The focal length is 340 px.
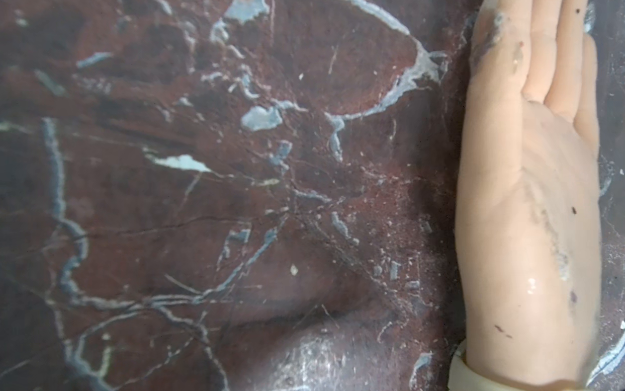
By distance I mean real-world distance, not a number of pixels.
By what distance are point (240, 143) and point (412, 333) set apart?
101 millimetres

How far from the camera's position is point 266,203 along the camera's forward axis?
0.110 metres

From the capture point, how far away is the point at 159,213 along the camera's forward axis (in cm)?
9.6

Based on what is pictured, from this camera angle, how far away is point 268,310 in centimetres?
11.0

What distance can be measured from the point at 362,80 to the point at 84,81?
8.6cm

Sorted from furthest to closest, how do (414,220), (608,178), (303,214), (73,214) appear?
1. (608,178)
2. (414,220)
3. (303,214)
4. (73,214)

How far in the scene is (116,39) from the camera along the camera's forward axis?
0.301ft

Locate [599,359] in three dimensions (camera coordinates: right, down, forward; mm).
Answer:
(191, 102, 215)

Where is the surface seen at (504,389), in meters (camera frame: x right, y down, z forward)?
(0.068, 0.065, 0.114)

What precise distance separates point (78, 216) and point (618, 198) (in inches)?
11.50

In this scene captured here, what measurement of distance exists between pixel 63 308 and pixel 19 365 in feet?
0.051

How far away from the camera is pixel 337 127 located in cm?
12.2

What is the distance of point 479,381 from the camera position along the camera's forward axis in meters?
0.120

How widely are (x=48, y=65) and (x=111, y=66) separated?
0.014 m

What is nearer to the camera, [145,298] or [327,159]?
[145,298]

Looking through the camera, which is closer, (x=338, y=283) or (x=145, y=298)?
(x=145, y=298)

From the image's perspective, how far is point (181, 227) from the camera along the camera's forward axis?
0.098 meters

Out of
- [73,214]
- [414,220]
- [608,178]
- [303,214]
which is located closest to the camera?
[73,214]

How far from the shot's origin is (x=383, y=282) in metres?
0.133

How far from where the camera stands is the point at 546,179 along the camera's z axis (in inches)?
4.67

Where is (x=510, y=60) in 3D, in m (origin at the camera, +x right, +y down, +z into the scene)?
(0.066, -0.042, 0.116)

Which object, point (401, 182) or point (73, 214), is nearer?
point (73, 214)

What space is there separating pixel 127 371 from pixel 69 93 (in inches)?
2.79
